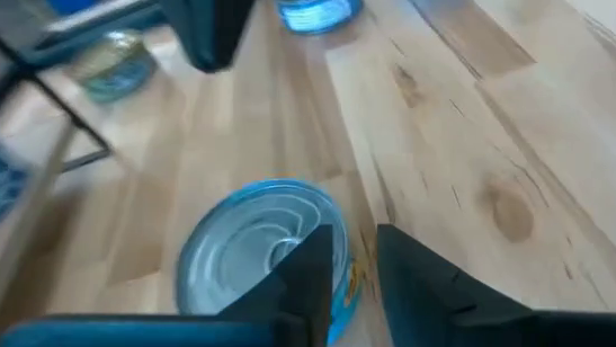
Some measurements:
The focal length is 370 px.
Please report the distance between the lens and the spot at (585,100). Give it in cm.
20.1 cm

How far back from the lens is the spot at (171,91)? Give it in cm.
36.7 cm

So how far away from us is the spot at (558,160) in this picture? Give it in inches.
7.2 in

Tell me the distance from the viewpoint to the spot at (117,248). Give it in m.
0.250 m

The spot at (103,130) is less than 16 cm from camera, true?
no

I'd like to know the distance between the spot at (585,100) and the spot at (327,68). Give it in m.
0.183 m

